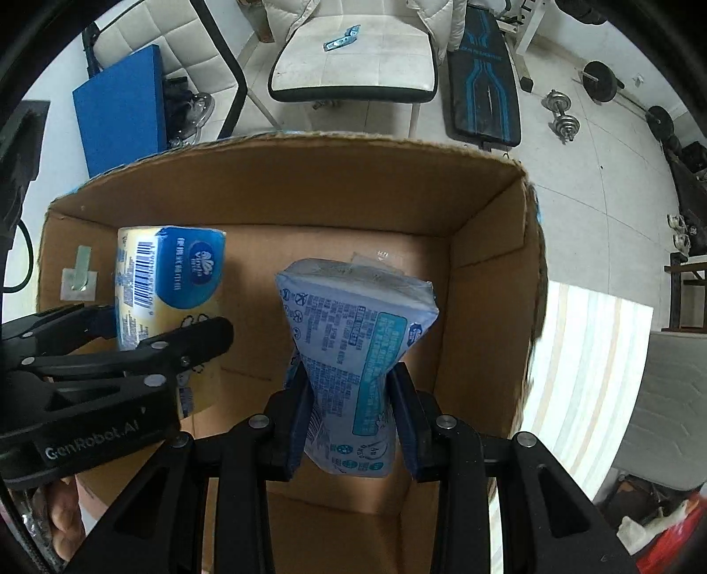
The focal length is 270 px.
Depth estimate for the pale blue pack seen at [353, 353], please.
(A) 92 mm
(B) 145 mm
(A) 92 mm
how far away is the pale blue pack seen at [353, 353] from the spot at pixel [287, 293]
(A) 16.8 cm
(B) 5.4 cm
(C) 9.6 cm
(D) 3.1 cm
(D) 3.1 cm
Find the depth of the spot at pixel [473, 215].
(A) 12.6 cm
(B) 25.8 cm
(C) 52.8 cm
(A) 12.6 cm
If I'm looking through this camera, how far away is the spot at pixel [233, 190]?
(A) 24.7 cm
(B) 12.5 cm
(B) 12.5 cm
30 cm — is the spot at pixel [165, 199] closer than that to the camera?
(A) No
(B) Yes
(B) Yes
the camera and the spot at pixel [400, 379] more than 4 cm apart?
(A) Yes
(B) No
(A) Yes
